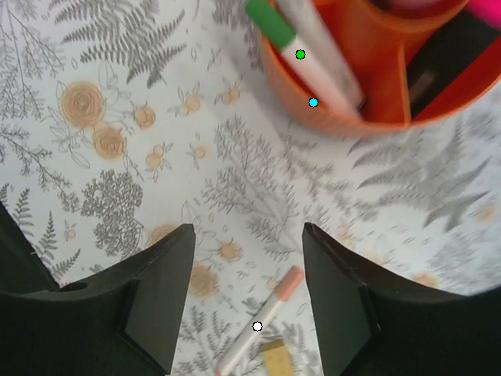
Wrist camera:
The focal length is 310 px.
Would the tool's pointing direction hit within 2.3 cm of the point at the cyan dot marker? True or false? false
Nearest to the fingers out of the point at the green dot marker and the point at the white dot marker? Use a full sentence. Of the point at the green dot marker and the point at the white dot marker, the fingers are closer to the point at the green dot marker.
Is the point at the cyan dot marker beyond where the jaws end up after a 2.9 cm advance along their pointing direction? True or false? true
